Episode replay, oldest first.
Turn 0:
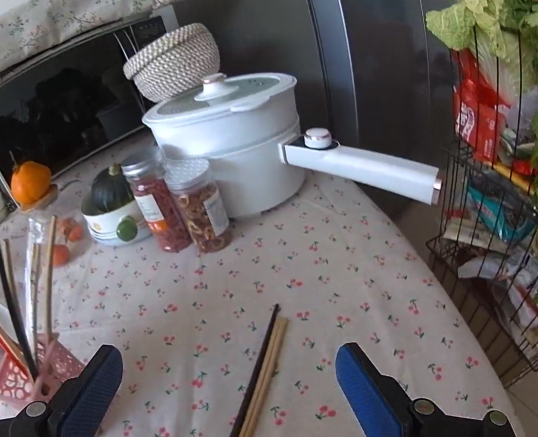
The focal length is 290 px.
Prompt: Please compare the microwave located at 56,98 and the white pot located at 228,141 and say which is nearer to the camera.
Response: the white pot

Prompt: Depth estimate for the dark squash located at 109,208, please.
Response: 419 millimetres

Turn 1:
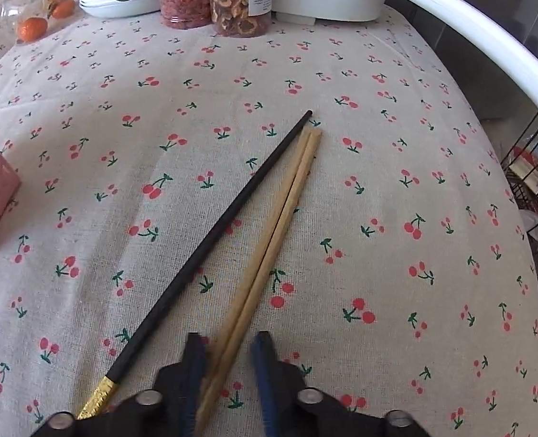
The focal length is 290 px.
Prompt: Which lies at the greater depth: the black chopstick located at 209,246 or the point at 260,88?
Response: the point at 260,88

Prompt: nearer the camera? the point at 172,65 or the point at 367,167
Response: the point at 367,167

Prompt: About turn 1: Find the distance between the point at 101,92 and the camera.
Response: 194 millimetres

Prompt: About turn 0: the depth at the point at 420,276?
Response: 306 millimetres

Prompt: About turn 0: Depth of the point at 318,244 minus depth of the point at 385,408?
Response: 310 millimetres

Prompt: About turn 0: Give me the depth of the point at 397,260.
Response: 333 millimetres

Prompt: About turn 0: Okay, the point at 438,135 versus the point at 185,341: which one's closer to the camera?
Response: the point at 185,341

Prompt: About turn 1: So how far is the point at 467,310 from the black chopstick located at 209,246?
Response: 150 millimetres

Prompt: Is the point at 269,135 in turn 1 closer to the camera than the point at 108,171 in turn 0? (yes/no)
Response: yes

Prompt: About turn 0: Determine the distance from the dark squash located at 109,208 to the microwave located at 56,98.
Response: 284 millimetres

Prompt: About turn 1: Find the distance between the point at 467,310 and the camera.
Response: 137 millimetres

